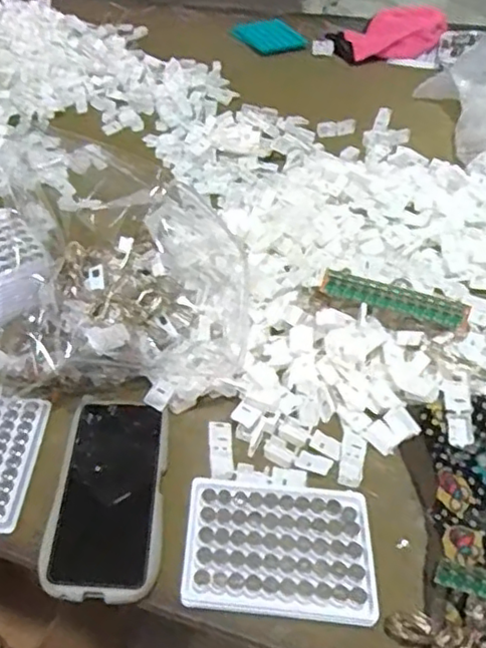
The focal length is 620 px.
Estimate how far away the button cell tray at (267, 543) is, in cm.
44.8
